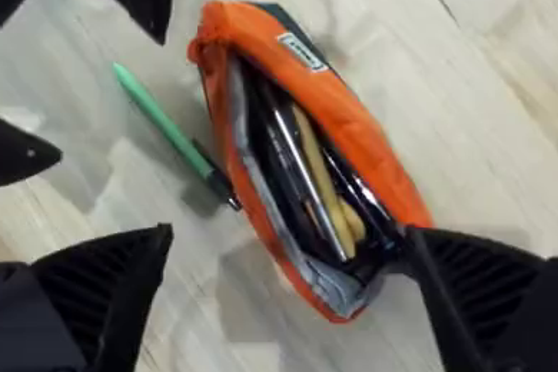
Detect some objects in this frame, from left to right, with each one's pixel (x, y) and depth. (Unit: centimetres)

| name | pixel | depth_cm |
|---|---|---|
| green pen | [191, 150] | 39.5 |
| orange pencil case | [318, 179] | 35.7 |
| silver pen | [322, 216] | 35.6 |

